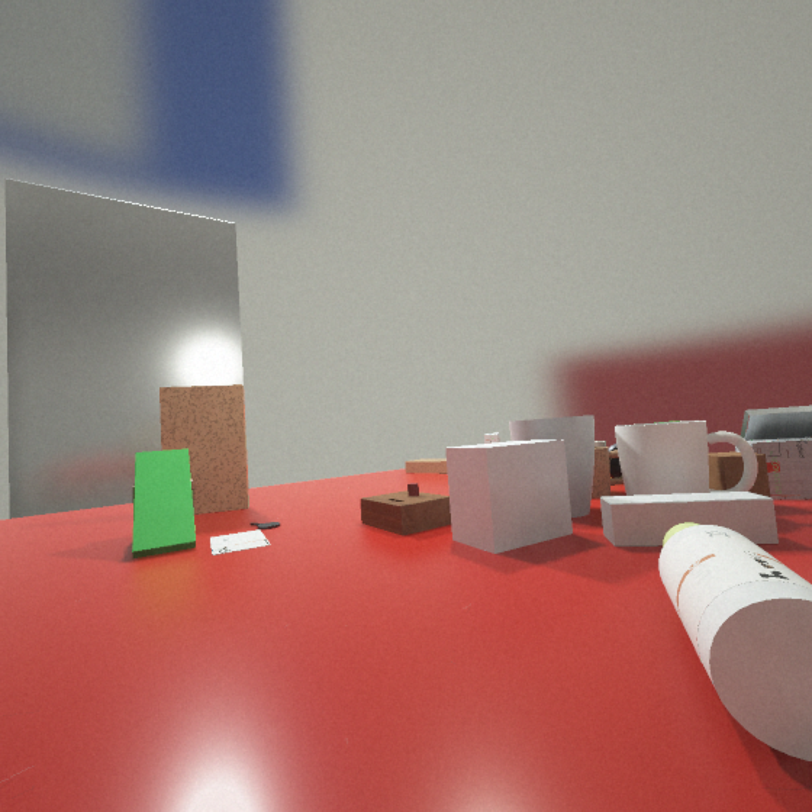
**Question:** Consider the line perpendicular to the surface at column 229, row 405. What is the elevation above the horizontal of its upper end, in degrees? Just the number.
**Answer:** 0

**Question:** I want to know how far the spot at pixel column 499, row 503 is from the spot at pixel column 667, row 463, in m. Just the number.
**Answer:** 0.178

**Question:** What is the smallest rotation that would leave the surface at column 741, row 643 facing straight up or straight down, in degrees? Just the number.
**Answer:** 90

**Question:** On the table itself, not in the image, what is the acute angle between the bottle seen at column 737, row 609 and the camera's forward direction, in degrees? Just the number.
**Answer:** 22

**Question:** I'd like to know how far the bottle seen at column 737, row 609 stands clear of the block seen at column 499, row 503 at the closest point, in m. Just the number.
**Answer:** 0.120

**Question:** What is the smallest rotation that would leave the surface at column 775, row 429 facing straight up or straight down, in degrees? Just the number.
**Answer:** 56

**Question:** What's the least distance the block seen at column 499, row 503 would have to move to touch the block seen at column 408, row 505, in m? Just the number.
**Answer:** 0.052

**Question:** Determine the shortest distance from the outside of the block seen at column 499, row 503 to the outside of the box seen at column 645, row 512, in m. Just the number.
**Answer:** 0.027

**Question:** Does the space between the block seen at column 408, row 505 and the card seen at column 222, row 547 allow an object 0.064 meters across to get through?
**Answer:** Yep

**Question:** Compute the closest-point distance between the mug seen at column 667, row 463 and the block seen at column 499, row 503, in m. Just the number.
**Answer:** 0.080

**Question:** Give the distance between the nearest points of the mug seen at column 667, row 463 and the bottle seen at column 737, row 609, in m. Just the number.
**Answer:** 0.167

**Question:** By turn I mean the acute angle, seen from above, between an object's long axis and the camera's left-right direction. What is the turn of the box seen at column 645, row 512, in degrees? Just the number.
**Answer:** 12

